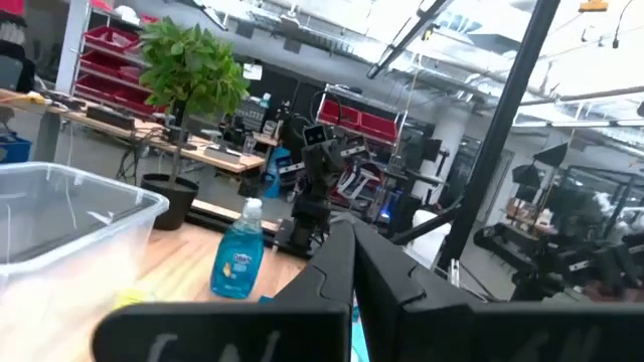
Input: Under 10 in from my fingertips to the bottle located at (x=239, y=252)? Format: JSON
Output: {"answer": false}
